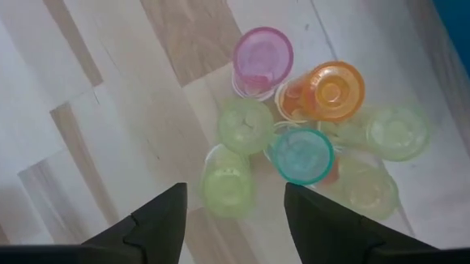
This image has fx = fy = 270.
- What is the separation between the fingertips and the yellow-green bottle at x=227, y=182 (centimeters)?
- 0.6 centimeters
